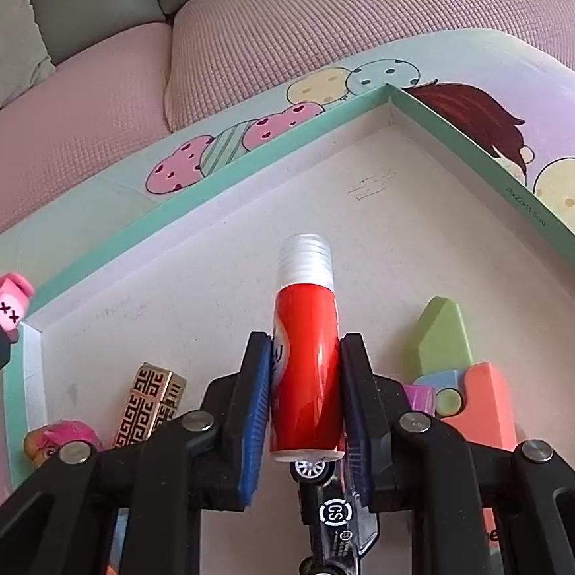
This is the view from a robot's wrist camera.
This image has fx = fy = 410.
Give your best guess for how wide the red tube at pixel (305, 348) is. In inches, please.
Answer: Side to side, the width of the red tube at pixel (305, 348) is about 0.7 in.
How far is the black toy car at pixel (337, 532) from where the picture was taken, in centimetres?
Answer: The camera is separated from the black toy car at pixel (337, 532) by 10.4 cm.
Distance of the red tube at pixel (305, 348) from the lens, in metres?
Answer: The red tube at pixel (305, 348) sits 0.108 m from the camera.
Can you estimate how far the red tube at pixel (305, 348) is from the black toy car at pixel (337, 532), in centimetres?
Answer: The actual distance between the black toy car at pixel (337, 532) and the red tube at pixel (305, 348) is close to 6.5 cm.
